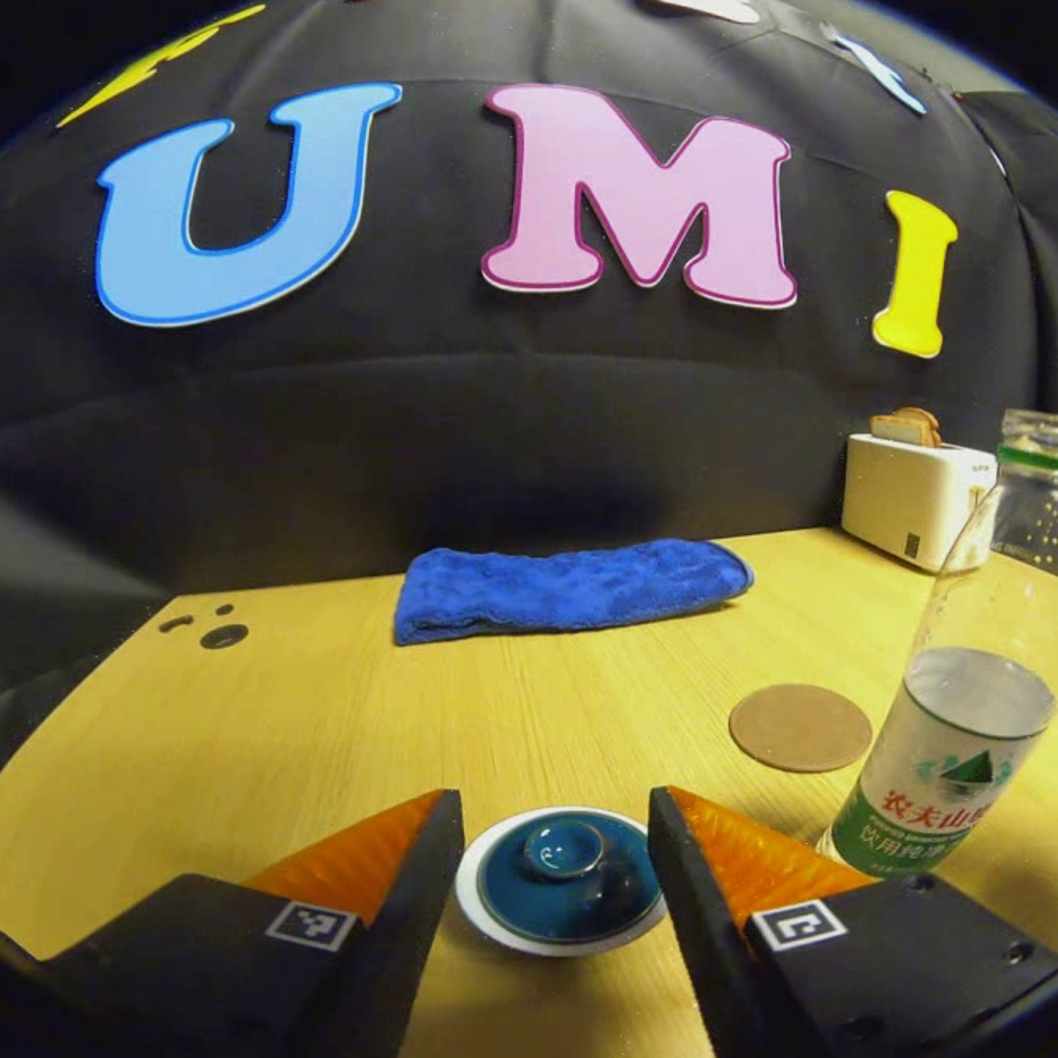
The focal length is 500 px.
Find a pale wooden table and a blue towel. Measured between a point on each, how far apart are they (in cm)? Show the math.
Pale wooden table: pixel (352, 730), depth ≈ 31.3 cm
Blue towel: pixel (566, 586), depth ≈ 51.4 cm
Gap in the image plane ≈ 18.7 cm
Depth gap = 51.4 - 31.3 = 20.1 cm
Straight-line distance = sqrt(gap in the image plane^2 + depth gap^2) = sqrt(18.7^2 + 20.1^2) = 27.5 cm
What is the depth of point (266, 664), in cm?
40.1
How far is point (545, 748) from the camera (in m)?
0.294
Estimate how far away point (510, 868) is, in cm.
14.5
